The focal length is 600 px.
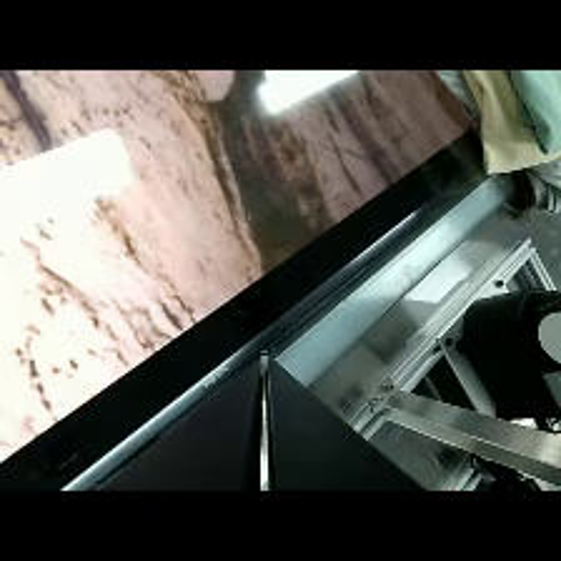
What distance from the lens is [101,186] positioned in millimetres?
505

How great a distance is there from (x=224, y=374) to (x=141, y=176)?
0.620ft

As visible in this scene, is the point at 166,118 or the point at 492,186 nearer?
the point at 166,118

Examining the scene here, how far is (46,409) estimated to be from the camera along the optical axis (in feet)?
1.47

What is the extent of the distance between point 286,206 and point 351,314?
128 mm

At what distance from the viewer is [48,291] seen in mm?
465

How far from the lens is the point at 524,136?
0.76 m

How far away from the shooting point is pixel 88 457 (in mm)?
460

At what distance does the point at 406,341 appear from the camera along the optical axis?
646 mm

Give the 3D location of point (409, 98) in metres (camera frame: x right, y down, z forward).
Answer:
(0.183, -0.238, 0.746)

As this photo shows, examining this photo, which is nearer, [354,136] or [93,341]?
[93,341]

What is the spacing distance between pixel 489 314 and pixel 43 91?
0.49 meters

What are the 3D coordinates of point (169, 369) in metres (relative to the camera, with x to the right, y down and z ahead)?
(-0.078, 0.067, 0.510)

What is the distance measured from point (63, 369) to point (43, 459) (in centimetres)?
6.7

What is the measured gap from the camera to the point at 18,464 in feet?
1.42

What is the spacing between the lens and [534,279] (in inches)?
30.88

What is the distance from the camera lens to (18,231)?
18.13 inches

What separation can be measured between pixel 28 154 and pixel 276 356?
0.891 ft

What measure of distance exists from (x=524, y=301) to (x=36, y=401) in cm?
47.9

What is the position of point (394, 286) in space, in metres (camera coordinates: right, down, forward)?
(0.144, -0.004, 0.652)

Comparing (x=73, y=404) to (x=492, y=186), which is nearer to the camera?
(x=73, y=404)
